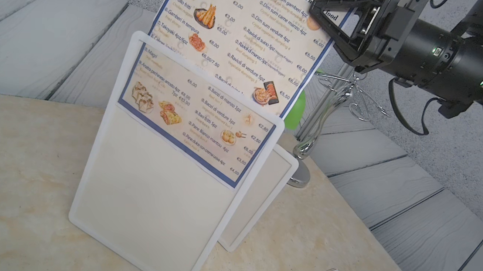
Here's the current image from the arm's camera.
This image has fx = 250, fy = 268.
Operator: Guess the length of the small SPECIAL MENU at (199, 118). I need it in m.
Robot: 0.193 m
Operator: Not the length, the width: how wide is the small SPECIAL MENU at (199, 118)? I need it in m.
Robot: 0.089 m
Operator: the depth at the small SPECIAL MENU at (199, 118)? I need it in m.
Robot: 0.320 m
